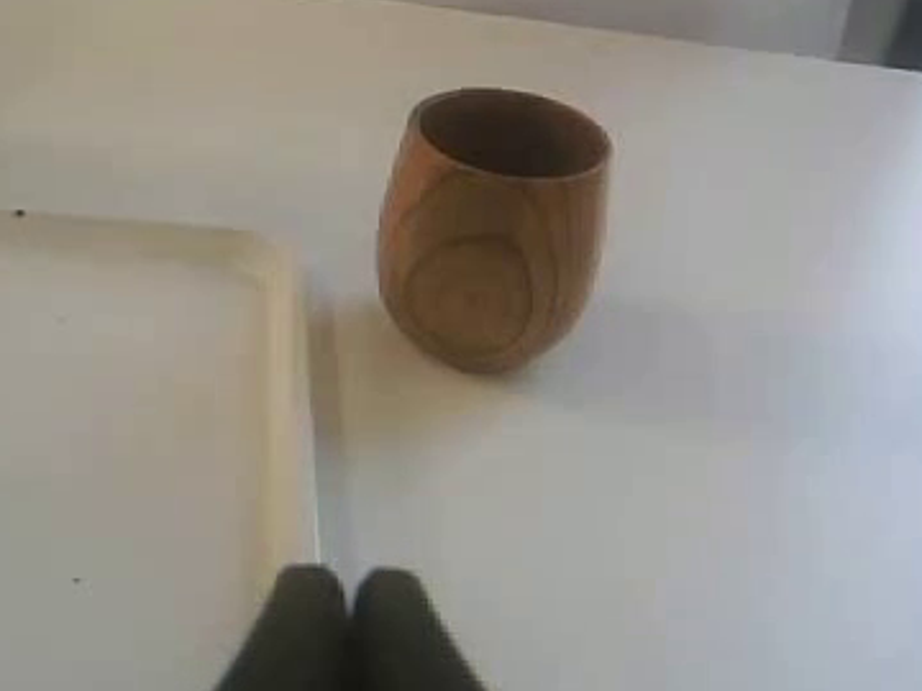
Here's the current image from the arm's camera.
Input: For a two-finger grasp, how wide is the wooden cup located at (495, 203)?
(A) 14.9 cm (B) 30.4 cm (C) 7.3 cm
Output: (C)
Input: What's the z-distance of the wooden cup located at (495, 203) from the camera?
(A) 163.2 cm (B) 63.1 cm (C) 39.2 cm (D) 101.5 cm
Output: (C)
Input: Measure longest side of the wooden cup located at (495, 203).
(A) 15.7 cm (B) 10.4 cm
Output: (B)
